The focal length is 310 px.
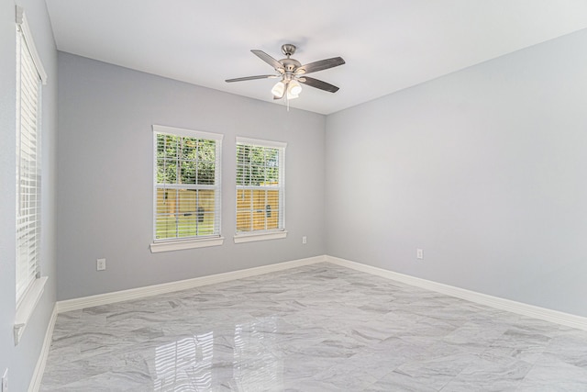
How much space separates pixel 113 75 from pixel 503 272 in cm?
493

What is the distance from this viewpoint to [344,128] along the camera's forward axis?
5352 millimetres

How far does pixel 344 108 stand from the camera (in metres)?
5.31

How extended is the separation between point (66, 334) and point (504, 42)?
4.96 m

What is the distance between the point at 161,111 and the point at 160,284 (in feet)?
7.17

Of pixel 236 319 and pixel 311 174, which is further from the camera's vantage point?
pixel 311 174

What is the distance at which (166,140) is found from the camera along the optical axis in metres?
4.00

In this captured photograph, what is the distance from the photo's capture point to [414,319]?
3117 mm

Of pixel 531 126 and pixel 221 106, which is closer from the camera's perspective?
pixel 531 126

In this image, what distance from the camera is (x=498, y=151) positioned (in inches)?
135

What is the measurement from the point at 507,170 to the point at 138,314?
421cm

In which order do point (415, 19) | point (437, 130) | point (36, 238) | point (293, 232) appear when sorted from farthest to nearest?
point (293, 232), point (437, 130), point (415, 19), point (36, 238)

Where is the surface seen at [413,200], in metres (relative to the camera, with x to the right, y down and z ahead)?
(1.66, 0.06, 4.30)

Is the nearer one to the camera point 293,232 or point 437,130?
point 437,130

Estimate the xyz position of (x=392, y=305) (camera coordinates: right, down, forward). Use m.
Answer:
(1.12, 1.24, 3.51)

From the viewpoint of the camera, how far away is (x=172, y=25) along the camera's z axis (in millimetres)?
2807

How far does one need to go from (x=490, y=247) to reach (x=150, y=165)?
162 inches

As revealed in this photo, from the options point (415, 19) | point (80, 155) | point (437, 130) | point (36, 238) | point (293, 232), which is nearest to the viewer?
point (36, 238)

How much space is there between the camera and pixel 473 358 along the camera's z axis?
236 cm

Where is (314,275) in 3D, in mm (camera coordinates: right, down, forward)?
(316, 1223, 4742)

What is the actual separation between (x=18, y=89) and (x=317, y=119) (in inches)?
174

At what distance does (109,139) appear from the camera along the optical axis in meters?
3.56

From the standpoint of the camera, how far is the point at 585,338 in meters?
2.68
